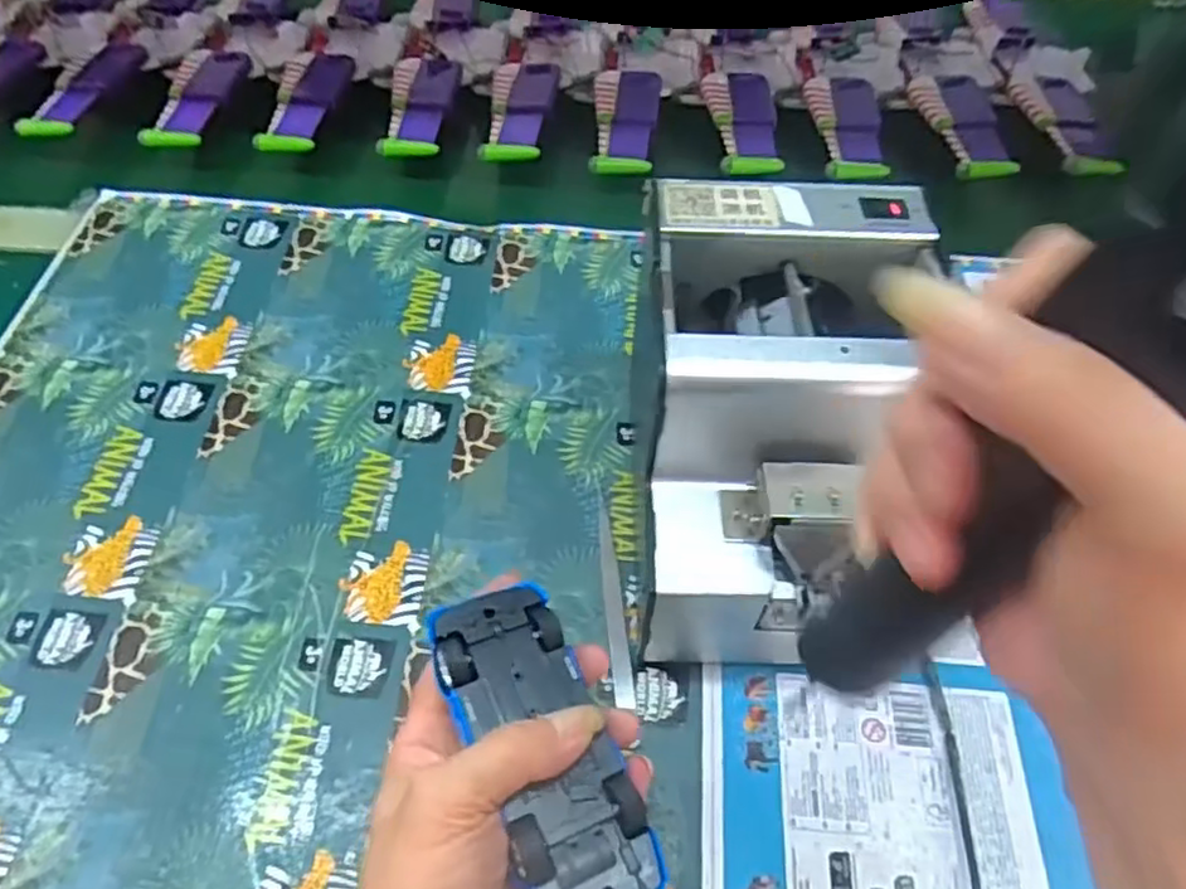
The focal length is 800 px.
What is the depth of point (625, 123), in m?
0.594
